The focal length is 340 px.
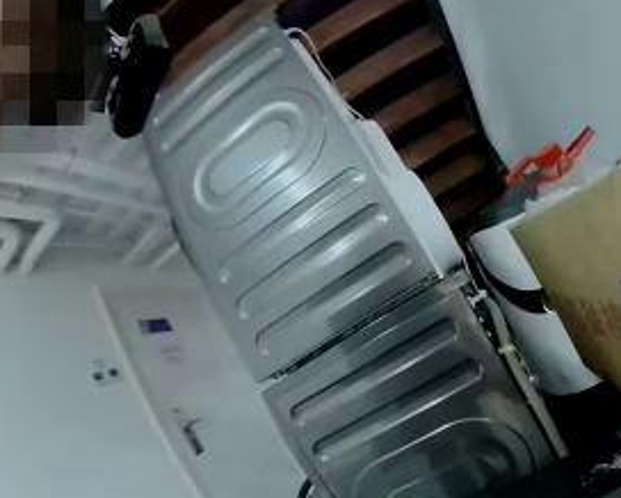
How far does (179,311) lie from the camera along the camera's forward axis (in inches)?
112.59

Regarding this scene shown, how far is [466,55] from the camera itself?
5.453 feet

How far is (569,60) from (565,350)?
1.062m

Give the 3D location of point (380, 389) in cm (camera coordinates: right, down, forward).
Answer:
(13.1, 28.0, 64.1)

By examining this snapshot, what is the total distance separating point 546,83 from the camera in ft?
3.870

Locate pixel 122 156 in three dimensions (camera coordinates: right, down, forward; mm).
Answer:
(-1174, -592, 2180)

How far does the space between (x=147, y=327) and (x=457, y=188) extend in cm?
240.9

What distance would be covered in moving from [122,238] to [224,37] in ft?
5.797

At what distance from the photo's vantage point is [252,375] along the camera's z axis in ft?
2.503

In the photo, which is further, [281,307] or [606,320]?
[281,307]

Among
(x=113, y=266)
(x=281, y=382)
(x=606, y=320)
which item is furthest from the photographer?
(x=113, y=266)

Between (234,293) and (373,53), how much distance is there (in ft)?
4.981

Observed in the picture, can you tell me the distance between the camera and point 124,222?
8.443 feet

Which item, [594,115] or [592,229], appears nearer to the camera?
[592,229]

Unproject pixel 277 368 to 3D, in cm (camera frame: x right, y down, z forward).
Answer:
(-8.0, 25.6, 73.7)

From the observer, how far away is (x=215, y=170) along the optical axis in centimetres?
86.4

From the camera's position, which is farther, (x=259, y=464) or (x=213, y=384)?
(x=213, y=384)

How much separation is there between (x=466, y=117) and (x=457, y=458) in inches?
77.61

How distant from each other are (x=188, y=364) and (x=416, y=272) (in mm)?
2361

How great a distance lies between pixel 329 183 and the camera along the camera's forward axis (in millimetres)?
742

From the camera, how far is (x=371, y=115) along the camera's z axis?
1946 mm

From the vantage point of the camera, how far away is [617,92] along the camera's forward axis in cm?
80.2

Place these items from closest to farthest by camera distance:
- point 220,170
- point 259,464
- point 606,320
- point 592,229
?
1. point 592,229
2. point 606,320
3. point 220,170
4. point 259,464
